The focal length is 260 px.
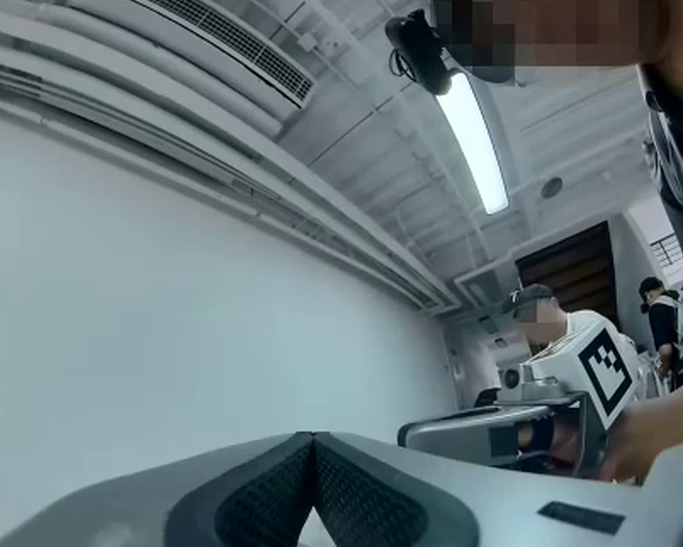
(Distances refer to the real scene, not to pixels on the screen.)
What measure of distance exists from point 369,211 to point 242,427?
2058 millimetres

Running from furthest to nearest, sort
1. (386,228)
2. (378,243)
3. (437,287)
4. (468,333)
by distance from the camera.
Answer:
1. (468,333)
2. (437,287)
3. (386,228)
4. (378,243)

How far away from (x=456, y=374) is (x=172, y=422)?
4.200 m

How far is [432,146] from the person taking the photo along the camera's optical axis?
1636 mm

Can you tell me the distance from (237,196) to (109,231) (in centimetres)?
88.2

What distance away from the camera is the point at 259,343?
4.355ft

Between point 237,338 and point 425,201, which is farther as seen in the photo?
point 425,201

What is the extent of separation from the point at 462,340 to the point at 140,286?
5.224m

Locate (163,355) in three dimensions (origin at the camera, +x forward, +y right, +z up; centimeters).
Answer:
(89.2, -74.8, -33.8)

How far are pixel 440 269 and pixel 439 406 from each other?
178.2 centimetres

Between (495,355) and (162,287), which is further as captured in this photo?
(495,355)

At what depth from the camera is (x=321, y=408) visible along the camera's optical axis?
1.462 m

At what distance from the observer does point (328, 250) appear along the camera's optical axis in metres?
2.116

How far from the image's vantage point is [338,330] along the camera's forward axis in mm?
1972

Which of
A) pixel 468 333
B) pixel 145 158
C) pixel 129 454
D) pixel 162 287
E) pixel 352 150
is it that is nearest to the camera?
pixel 129 454

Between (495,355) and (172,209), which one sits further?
(495,355)

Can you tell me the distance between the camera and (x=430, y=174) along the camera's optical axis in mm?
2150

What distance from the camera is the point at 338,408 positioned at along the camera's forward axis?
1576 millimetres

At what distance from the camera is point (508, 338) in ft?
16.007

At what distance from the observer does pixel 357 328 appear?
7.220 feet

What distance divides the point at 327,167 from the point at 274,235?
668mm

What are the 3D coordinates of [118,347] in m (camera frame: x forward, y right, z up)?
(0.753, -0.868, -0.271)

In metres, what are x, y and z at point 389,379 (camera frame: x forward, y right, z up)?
(2.248, 0.465, -0.972)
